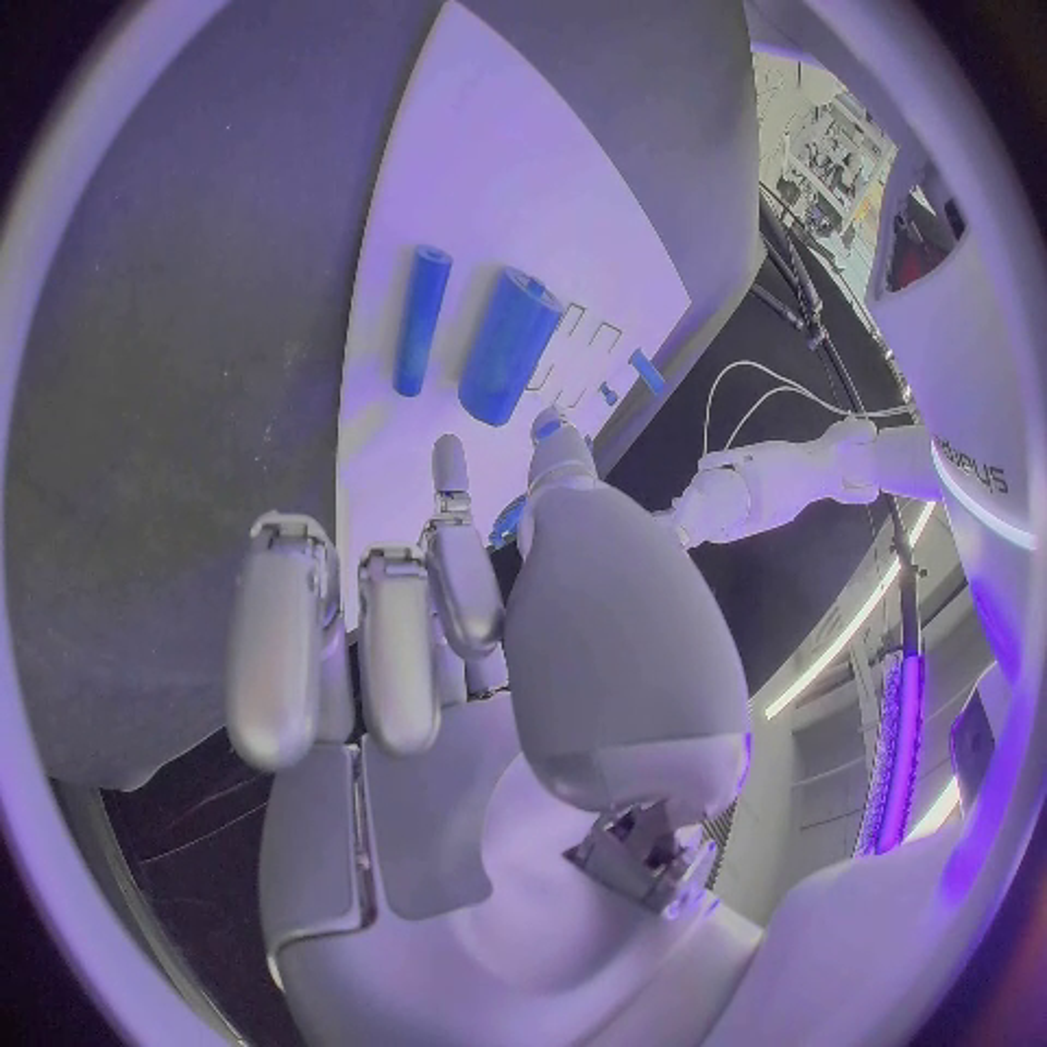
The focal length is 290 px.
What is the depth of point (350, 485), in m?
0.154
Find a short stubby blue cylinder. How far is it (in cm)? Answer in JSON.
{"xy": [430, 267], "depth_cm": 8.5}
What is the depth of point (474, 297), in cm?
11.9
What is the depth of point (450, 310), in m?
0.116
